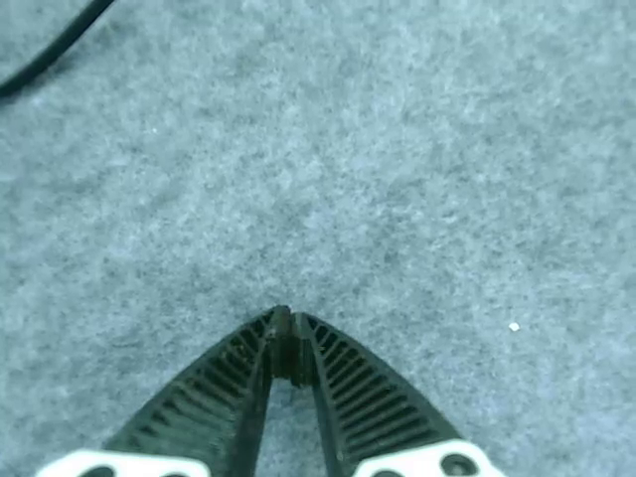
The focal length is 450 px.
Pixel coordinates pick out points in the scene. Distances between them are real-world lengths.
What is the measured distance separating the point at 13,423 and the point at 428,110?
14.6 cm

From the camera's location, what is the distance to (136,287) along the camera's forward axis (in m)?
0.127

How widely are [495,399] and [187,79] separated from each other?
0.126m

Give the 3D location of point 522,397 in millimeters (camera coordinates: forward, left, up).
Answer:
(122, -52, -43)

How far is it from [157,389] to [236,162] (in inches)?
2.67

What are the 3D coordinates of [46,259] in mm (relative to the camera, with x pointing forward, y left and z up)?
(129, 81, -6)

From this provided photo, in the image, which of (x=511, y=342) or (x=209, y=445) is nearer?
(x=209, y=445)

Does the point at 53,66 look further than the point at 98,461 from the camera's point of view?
Yes

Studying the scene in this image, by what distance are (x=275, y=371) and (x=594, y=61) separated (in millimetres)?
122

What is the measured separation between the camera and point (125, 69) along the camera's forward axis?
13.4 cm

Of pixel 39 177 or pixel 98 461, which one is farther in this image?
pixel 39 177

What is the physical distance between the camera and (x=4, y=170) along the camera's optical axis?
132mm

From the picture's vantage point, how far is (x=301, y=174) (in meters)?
0.126

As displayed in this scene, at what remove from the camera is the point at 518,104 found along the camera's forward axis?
0.125m

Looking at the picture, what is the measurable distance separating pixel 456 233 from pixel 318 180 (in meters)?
0.041

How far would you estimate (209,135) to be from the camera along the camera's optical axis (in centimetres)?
13.0

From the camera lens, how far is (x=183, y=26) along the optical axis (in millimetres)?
135

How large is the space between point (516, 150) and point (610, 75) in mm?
35

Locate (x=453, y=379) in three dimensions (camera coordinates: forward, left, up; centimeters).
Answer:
(12.4, -3.4, -3.9)

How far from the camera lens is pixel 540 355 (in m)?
0.123

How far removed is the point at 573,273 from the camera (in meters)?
0.124
